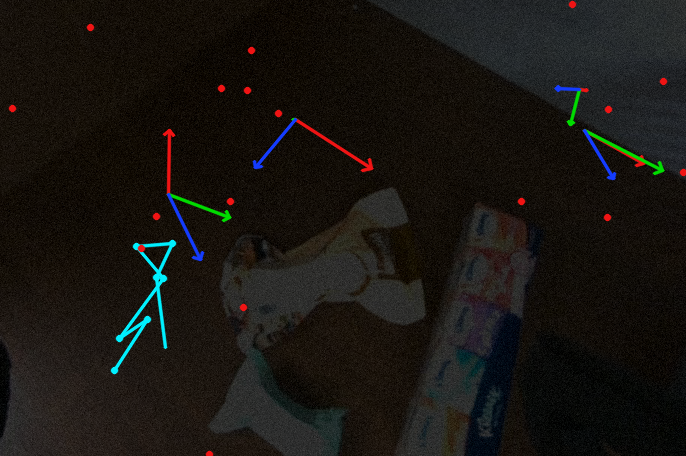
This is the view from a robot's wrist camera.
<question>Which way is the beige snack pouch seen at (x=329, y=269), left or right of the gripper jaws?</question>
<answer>Right.</answer>
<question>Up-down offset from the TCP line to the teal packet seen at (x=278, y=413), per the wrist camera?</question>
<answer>Down 11.8 inches.</answer>
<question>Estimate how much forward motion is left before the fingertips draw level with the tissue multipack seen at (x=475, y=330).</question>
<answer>11.3 inches.</answer>
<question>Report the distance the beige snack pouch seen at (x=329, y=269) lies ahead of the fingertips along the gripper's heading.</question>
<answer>14.0 inches.</answer>
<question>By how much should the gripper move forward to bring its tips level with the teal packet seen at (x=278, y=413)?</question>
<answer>9.1 inches.</answer>
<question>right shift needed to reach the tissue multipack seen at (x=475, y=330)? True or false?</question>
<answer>True.</answer>
